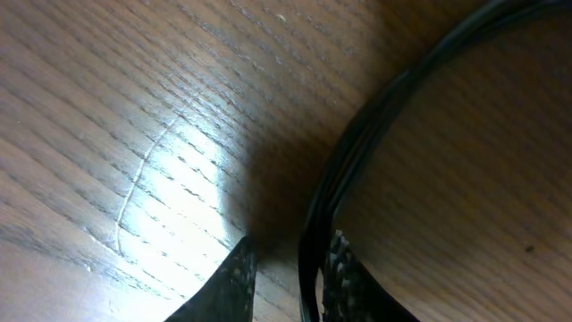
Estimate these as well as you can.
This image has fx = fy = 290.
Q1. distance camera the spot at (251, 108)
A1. Approximately 8.5 centimeters.

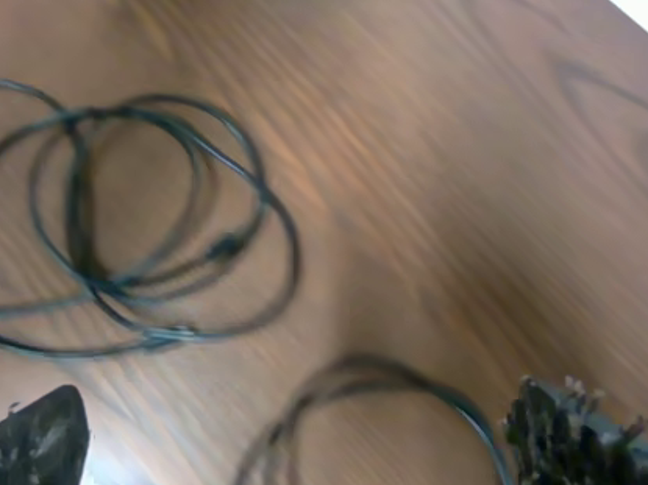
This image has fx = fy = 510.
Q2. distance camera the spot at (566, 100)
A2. Approximately 43.3 centimeters.

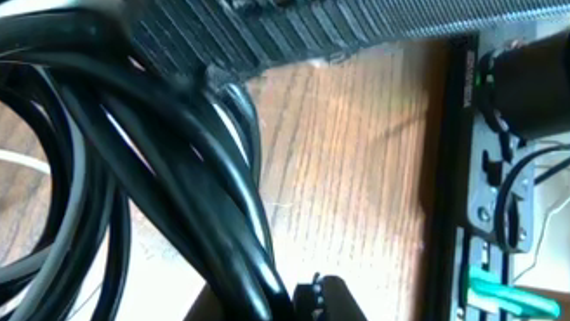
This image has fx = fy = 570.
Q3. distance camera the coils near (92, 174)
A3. Approximately 12.5 centimeters.

